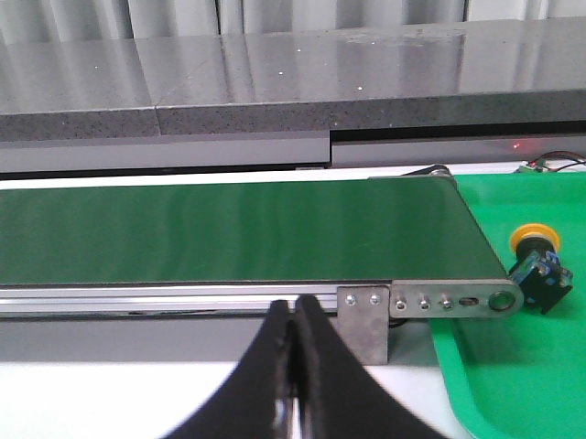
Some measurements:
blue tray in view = N.
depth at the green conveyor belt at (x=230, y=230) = 35.7 cm.
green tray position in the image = (x=513, y=385)
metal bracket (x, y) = (x=363, y=320)
